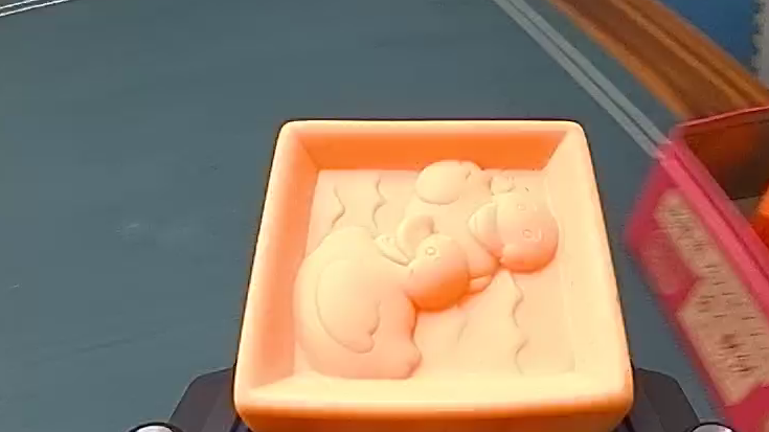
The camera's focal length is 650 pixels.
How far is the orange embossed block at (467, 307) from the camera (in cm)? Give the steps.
Real size: about 5.4 cm
Edges: (244, 309), (619, 307)
Size in the image = sqrt((619 - 244)^2 + (309 - 307)^2) = 375 px
Depth = focal length * real size / size in the image = 650 * 5.4 / 375 = 9.4 cm
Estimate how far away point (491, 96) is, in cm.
38.7
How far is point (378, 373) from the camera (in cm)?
8.3
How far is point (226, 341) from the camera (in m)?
0.24
